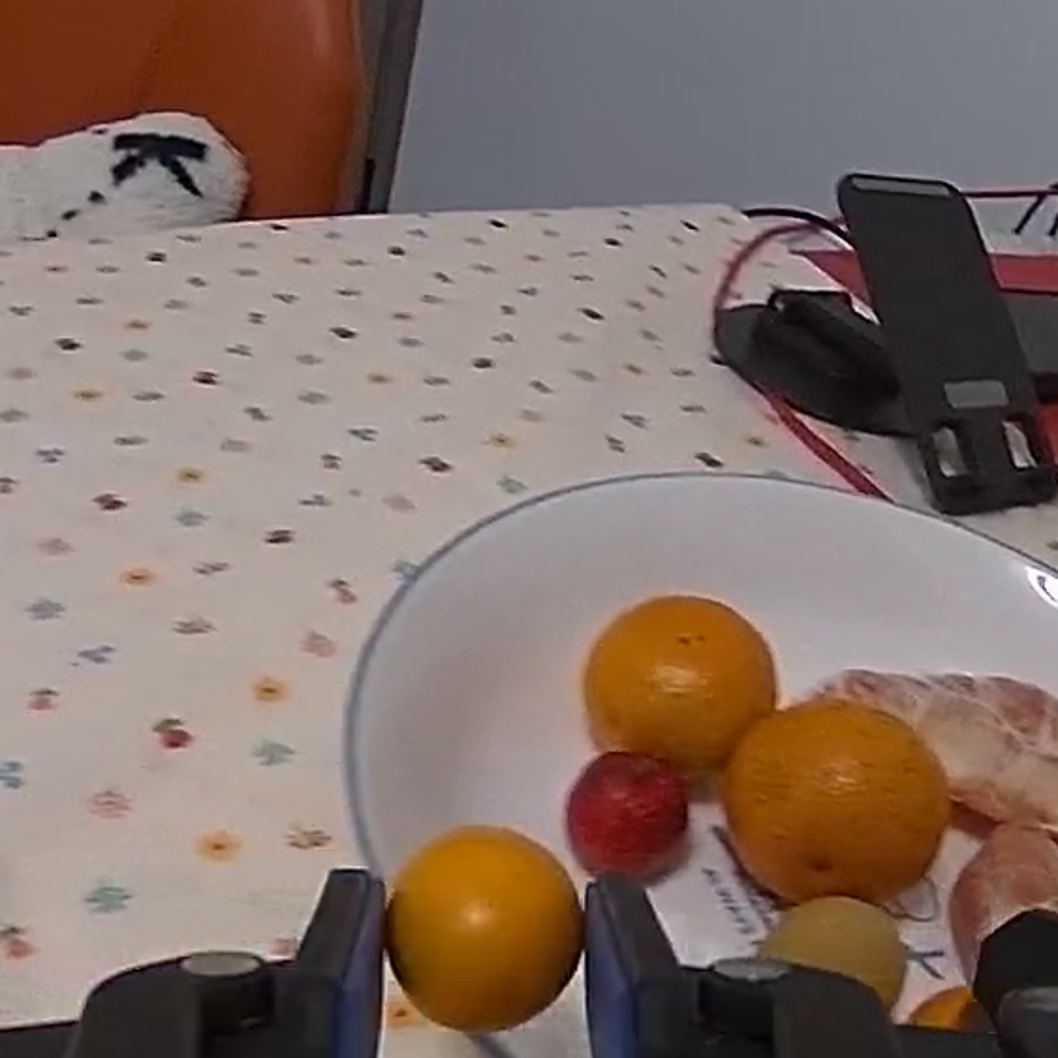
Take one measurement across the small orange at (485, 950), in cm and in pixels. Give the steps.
Physical size ≈ 2.3 cm
Edges: (485, 827), (485, 1034)
Size in pixels = 1034 - 827 = 207 px
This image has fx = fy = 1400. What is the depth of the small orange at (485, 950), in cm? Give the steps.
Depth = focal length × physical size / size in pixels = 1400 × 2.3 / 207 = 15.6 cm
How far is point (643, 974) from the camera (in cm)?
11.7
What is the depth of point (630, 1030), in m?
0.112
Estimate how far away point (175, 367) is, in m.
0.407
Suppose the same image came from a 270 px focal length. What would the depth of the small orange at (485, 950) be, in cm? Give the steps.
Depth = focal length × physical size / size in pixels = 270 × 2.3 / 207 = 3.0 cm
